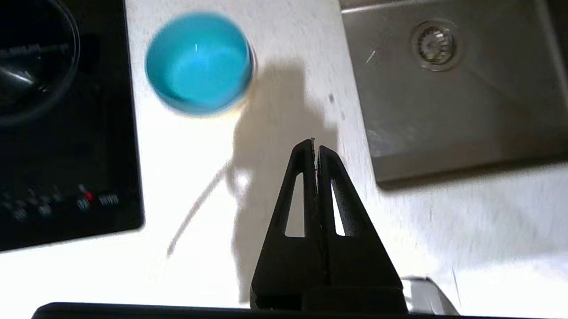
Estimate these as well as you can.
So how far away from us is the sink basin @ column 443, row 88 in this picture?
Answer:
approximately 37 centimeters
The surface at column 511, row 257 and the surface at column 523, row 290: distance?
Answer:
approximately 4 centimeters
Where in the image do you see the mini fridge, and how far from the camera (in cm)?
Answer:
no mini fridge in this image
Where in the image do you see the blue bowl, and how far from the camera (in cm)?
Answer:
column 199, row 62, 35 centimeters
